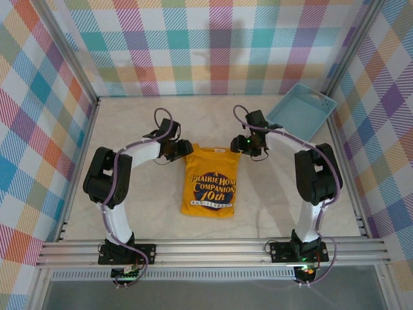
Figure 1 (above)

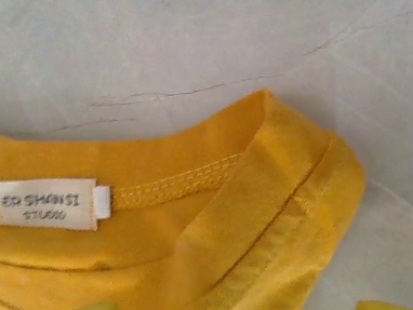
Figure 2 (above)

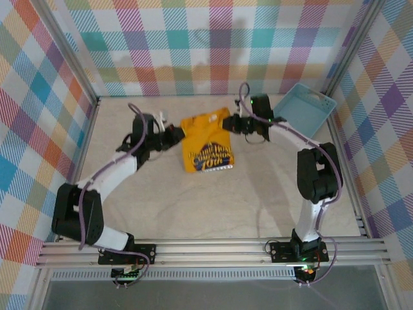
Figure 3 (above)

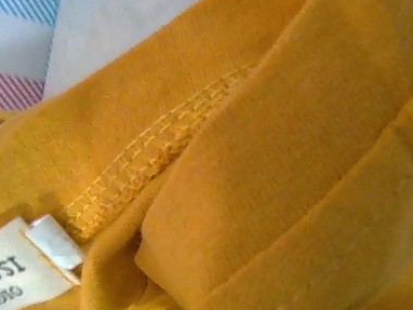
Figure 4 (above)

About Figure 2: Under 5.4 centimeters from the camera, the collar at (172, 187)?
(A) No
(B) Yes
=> A
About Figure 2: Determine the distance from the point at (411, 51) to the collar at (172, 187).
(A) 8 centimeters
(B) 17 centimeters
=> A
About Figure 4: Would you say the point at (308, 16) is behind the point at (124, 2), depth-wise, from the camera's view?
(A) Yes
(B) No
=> B
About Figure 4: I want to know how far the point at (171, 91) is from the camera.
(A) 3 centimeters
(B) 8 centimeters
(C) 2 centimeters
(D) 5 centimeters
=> B
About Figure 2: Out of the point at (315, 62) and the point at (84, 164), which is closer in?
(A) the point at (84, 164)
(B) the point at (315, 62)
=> B
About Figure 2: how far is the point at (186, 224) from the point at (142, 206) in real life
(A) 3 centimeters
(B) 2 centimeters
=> B
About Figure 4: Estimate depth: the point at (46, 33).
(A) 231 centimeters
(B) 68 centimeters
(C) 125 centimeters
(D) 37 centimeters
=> B
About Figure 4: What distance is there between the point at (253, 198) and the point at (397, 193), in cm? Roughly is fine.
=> 2 centimeters
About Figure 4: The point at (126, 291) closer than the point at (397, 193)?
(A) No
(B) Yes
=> A
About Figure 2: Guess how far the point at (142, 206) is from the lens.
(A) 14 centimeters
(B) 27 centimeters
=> A
